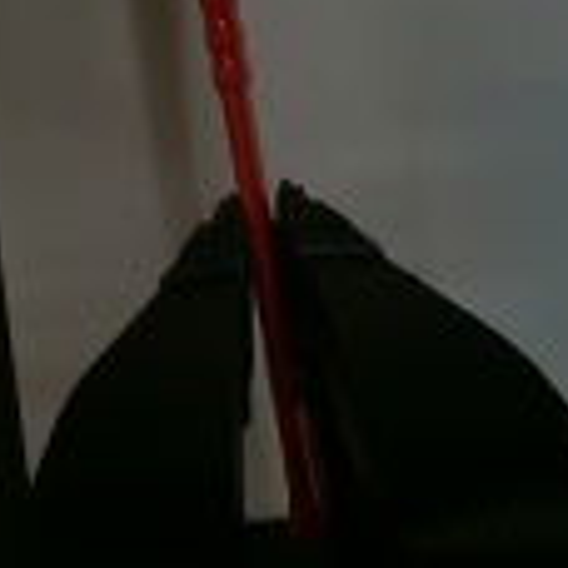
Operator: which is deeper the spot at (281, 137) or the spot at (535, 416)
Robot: the spot at (281, 137)
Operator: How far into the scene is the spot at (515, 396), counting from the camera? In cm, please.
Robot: 8.5 cm
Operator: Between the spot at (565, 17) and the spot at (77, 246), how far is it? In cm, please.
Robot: 13.1 cm
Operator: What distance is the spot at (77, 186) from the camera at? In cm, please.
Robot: 20.6 cm
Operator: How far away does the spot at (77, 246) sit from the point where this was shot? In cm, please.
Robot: 20.8 cm
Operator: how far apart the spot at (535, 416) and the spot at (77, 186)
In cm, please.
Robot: 15.1 cm
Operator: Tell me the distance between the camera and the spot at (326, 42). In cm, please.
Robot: 19.3 cm
